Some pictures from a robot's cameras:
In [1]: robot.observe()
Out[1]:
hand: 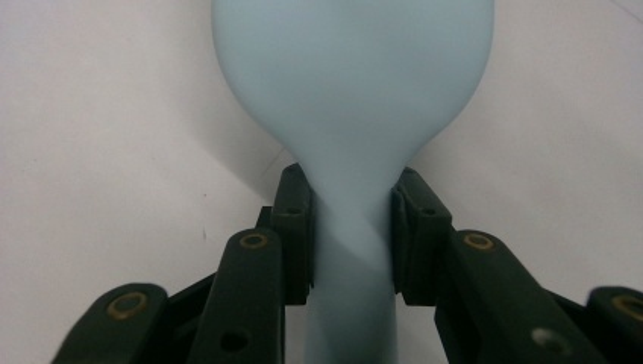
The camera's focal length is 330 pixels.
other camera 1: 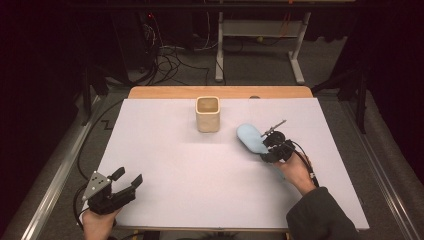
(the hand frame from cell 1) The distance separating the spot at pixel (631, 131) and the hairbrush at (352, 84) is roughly 11.9cm.
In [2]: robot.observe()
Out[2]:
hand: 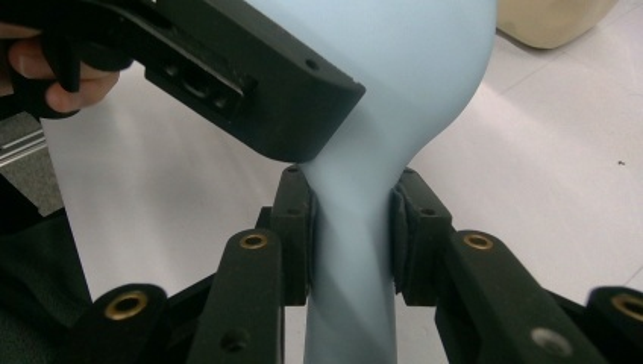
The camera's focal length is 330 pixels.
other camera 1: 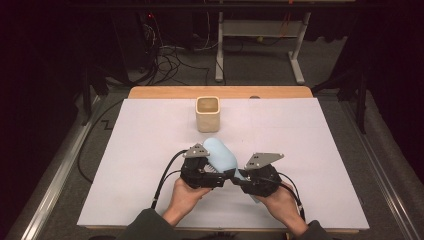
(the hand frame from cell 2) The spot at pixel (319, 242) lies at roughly 8.9cm from the camera.
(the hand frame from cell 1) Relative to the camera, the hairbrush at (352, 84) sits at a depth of 7.3cm.
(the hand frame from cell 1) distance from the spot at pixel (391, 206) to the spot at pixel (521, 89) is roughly 7.7cm
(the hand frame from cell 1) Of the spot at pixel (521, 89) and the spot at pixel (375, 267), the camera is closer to the spot at pixel (375, 267).
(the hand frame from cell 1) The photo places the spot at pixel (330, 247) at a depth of 8.5cm.
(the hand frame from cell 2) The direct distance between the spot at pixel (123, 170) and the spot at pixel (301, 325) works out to 14.6cm.
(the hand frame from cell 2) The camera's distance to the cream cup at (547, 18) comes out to 21.6cm.
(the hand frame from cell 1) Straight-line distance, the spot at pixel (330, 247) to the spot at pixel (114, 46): 10.6cm.
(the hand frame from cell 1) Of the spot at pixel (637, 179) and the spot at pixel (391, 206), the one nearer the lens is the spot at pixel (391, 206).
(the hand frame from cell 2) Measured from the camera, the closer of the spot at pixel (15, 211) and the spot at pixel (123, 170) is the spot at pixel (123, 170).
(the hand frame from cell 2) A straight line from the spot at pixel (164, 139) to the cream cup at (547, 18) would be 26.5cm long.
